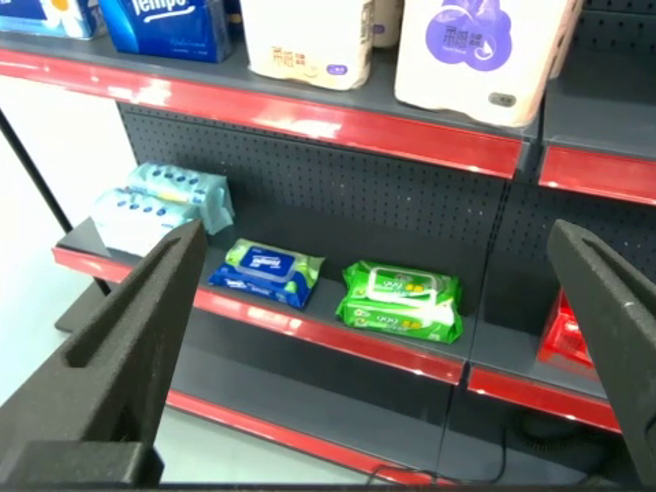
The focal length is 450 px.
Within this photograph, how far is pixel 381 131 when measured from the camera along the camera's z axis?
0.472 meters

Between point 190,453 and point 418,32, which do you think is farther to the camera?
point 190,453

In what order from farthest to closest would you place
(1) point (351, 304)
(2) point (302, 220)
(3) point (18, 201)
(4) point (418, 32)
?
(3) point (18, 201) > (2) point (302, 220) > (1) point (351, 304) > (4) point (418, 32)

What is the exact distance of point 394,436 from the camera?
0.921m

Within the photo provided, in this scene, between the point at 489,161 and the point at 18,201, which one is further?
the point at 18,201

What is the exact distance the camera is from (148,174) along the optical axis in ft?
2.880

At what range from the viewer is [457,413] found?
3.116 feet

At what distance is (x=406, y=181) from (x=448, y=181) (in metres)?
0.076

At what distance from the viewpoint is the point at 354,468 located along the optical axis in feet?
3.001

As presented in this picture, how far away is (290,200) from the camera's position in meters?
0.934

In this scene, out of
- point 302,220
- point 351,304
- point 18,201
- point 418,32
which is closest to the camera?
point 418,32

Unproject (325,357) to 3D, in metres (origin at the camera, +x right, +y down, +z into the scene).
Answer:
(-0.007, 0.264, 1.048)

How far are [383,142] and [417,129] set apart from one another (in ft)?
0.126

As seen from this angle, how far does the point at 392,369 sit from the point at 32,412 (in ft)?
3.316

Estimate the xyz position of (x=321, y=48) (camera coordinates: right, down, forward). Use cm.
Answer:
(-0.7, -21.4, 48.5)

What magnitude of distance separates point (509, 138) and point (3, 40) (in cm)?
66.2

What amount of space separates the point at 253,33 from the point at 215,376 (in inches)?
29.62

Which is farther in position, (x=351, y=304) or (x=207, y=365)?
(x=207, y=365)

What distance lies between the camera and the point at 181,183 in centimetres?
84.9

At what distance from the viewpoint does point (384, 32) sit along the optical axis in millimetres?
563

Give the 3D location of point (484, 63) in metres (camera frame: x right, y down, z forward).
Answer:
(0.148, -0.174, 0.419)

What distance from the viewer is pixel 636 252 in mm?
733

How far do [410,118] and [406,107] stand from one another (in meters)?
0.023
